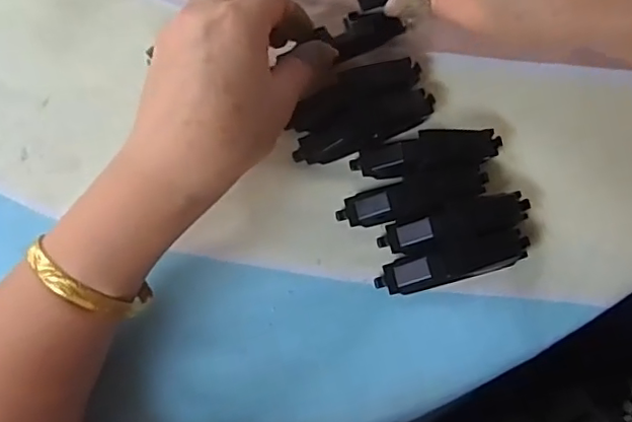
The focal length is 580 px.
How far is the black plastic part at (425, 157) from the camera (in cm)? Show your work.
Endpoints: (350, 164), (501, 139)
True size ≈ 8.2 cm
Size in pixels = √((501 - 350)² + (164 - 139)²) = 153 px
Depth = focal length · true size / size in pixels = 580 · 8.2 / 153 = 31.1 cm
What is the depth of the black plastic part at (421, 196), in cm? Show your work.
Endpoints: (339, 221), (488, 173)
True size ≈ 8.3 cm
Size in pixels = √((488 - 339)² + (221 - 173)²) = 157 px
Depth = focal length · true size / size in pixels = 580 · 8.3 / 157 = 30.7 cm
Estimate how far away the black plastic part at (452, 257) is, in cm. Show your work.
Endpoints: (375, 284), (529, 243)
True size ≈ 8.4 cm
Size in pixels = √((529 - 375)² + (284 - 243)²) = 159 px
Depth = focal length · true size / size in pixels = 580 · 8.4 / 159 = 30.6 cm
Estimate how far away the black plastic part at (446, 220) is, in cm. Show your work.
Endpoints: (378, 240), (530, 206)
True size ≈ 8.2 cm
Size in pixels = √((530 - 378)² + (240 - 206)²) = 156 px
Depth = focal length · true size / size in pixels = 580 · 8.2 / 156 = 30.5 cm
